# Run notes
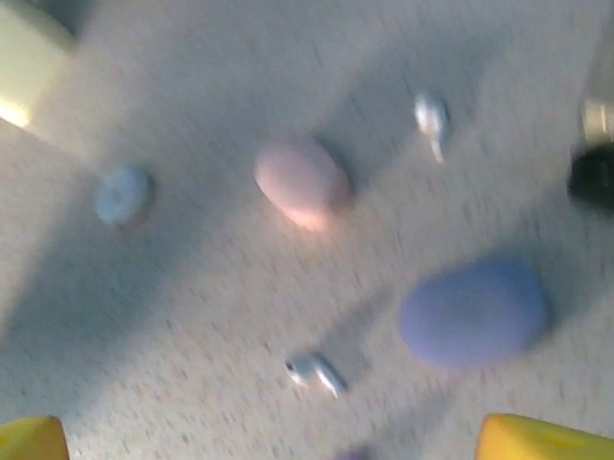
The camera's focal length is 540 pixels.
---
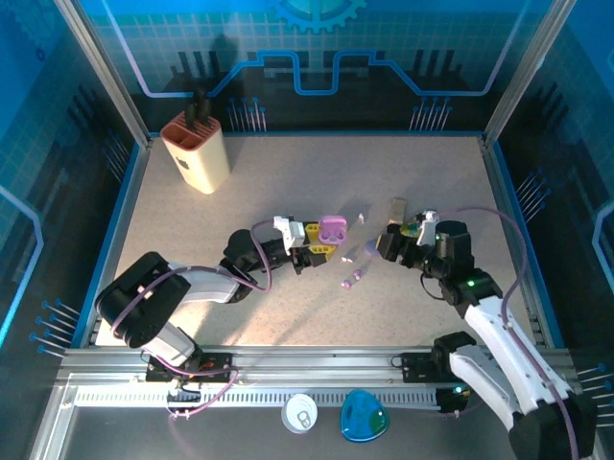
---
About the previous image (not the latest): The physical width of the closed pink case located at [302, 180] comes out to 41 millimeters.
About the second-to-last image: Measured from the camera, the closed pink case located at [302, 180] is 294 millimeters away.
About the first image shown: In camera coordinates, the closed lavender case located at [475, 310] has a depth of 216 millimeters.
